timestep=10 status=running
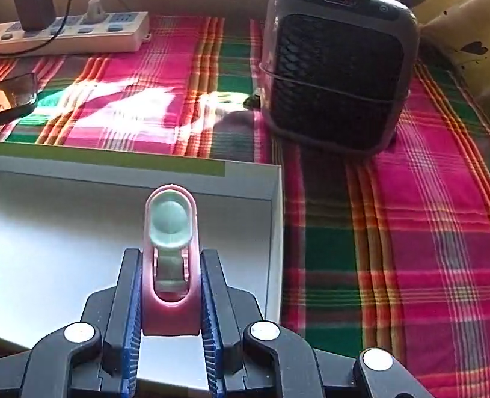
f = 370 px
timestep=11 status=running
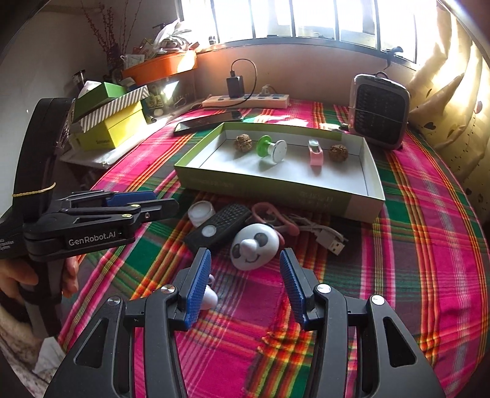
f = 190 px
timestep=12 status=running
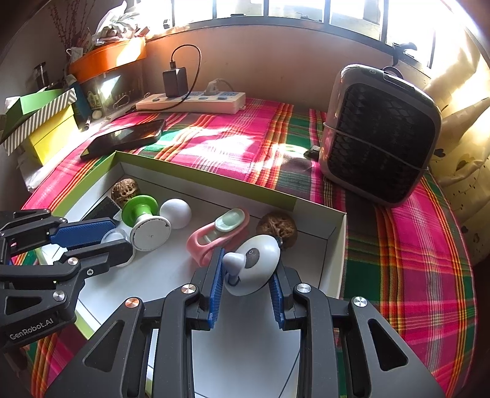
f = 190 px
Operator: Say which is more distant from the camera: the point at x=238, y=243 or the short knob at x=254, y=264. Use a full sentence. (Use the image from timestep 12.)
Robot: Between the short knob at x=254, y=264 and the point at x=238, y=243, the one that lies farther from the camera is the point at x=238, y=243.
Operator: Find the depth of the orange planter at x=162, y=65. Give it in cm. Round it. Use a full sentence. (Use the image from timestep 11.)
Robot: The distance between the camera and the orange planter at x=162, y=65 comes out to 43 centimetres.
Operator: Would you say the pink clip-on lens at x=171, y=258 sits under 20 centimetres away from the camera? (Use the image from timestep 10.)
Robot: Yes.
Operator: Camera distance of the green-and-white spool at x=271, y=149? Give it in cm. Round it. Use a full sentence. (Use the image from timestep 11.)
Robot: In camera coordinates, the green-and-white spool at x=271, y=149 has a depth of 24 centimetres.
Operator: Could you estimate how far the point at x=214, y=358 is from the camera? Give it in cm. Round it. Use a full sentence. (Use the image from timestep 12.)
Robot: The distance from the camera to the point at x=214, y=358 is 9 centimetres.
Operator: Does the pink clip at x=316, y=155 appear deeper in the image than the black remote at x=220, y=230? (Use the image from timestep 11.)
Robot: Yes.
